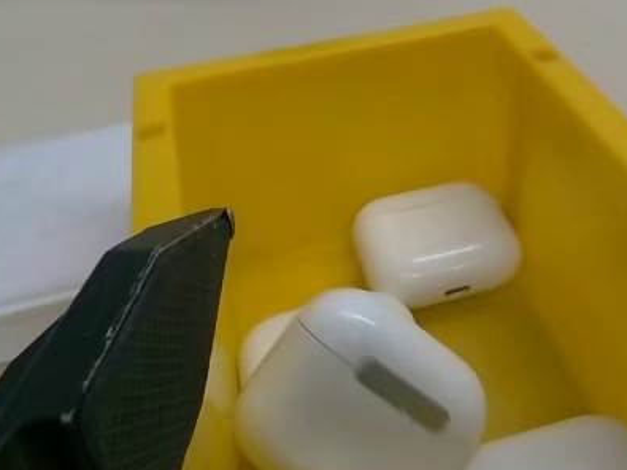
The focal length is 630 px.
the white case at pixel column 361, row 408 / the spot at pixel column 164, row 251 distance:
3.5 in
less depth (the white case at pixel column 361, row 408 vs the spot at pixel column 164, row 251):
The spot at pixel column 164, row 251
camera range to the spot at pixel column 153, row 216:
6.3 in
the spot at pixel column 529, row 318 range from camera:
8.3 in
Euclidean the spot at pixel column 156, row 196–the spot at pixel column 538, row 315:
5.1 in
